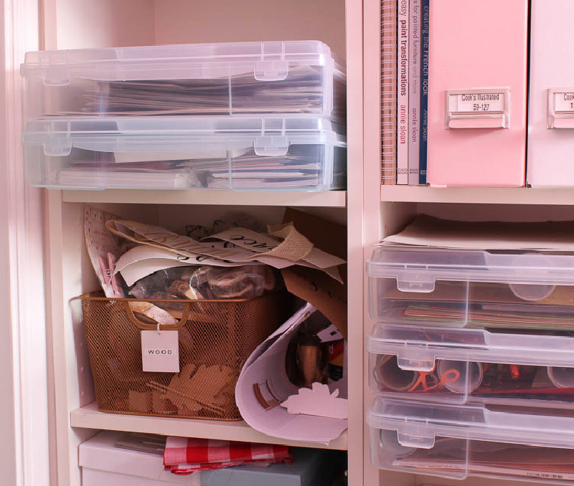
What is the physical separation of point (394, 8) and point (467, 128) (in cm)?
19

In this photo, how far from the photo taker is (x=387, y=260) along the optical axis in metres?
0.79

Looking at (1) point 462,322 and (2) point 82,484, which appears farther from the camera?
(2) point 82,484

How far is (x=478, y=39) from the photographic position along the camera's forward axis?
0.74 metres

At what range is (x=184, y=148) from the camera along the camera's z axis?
828 millimetres

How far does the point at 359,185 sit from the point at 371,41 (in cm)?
19

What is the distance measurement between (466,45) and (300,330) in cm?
56

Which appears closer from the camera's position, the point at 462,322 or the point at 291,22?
the point at 462,322

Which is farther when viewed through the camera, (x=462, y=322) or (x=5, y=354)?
(x=5, y=354)

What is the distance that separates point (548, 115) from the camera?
73 centimetres

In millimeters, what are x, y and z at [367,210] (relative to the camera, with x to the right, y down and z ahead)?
(107, -44, 848)

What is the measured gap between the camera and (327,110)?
2.64 feet

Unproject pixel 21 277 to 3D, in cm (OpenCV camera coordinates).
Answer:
(-39, 5, 93)

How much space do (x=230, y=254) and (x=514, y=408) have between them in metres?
0.46

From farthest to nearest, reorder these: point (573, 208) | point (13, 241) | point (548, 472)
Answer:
point (573, 208) → point (13, 241) → point (548, 472)

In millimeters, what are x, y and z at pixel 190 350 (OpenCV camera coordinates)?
(-145, 161, 952)

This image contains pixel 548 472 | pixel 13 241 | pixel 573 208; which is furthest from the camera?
pixel 573 208

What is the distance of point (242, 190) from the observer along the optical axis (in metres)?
0.83

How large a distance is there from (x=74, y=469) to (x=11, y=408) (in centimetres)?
15

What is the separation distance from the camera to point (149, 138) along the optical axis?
835 millimetres

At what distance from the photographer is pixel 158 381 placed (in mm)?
969

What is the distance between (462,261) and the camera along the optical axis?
776 mm

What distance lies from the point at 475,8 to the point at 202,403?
0.66 meters
